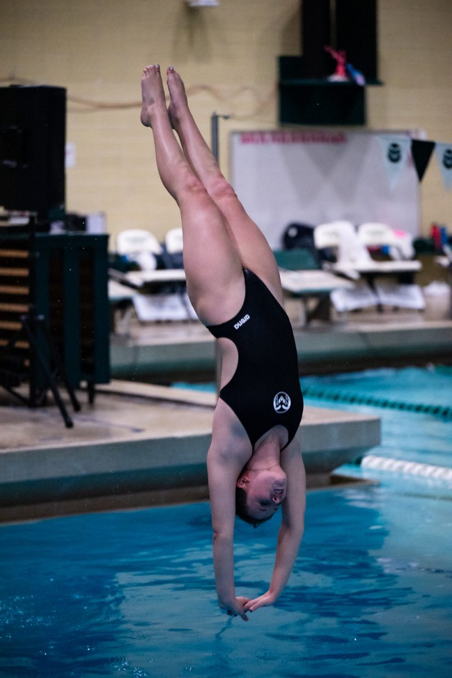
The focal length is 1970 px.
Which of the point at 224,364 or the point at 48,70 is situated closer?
the point at 224,364

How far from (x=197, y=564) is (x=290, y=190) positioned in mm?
14966

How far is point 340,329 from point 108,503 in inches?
330

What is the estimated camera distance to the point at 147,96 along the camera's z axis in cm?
747

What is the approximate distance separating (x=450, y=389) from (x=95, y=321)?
5.63 metres

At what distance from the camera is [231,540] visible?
256 inches

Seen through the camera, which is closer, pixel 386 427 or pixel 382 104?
pixel 386 427

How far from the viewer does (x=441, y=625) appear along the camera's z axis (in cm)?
781

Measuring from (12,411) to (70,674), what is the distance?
5072 millimetres

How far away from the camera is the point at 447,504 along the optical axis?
1091cm

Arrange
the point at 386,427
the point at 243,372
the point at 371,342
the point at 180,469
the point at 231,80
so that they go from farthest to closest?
the point at 231,80 → the point at 371,342 → the point at 386,427 → the point at 180,469 → the point at 243,372

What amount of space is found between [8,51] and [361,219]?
18.4 ft

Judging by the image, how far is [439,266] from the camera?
24939 mm

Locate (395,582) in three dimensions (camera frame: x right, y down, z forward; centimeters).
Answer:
(75, 108, 872)

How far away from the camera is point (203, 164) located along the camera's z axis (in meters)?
7.45

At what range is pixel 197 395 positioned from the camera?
503 inches

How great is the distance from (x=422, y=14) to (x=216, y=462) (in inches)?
741

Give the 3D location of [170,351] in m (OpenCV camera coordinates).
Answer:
(-0.49, 0.11, 17.23)

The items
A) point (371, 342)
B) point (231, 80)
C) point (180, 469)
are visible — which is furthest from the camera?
point (231, 80)

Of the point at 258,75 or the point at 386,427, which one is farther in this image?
the point at 258,75

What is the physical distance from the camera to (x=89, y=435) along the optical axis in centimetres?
1038

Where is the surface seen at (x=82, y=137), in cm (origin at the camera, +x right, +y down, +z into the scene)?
(-160, -224, 2195)

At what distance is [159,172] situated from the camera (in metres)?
7.72
